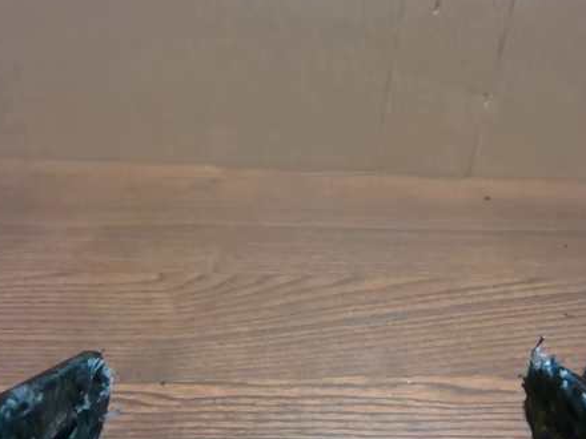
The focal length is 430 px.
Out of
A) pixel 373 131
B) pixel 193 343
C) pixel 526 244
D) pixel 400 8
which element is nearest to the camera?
pixel 193 343

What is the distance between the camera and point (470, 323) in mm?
357

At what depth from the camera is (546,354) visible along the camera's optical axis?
0.327 meters

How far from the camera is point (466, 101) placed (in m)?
0.590

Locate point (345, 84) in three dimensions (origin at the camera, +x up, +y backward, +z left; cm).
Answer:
(18.0, -57.4, -7.1)

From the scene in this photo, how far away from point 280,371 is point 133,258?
192mm

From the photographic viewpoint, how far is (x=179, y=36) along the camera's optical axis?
541mm

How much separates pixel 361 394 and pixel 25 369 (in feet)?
0.742

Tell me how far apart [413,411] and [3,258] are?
1.234 feet

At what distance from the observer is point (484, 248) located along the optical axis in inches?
18.22

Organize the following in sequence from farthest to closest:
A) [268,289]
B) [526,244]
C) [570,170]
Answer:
[570,170], [526,244], [268,289]

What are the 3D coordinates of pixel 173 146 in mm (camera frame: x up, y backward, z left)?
(99, -606, 162)

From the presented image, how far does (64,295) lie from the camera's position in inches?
14.41

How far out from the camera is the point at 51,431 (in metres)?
0.080

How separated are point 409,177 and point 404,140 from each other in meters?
0.054

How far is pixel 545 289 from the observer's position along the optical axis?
1.320 feet

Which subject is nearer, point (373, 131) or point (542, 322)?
point (542, 322)

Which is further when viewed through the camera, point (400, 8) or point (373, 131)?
point (373, 131)

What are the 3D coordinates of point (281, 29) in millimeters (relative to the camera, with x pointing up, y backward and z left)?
(235, -541, 13)

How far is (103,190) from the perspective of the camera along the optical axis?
0.533m

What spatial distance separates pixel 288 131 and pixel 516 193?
33.4cm

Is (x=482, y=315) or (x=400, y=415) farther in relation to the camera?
(x=482, y=315)

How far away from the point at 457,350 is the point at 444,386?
40 mm
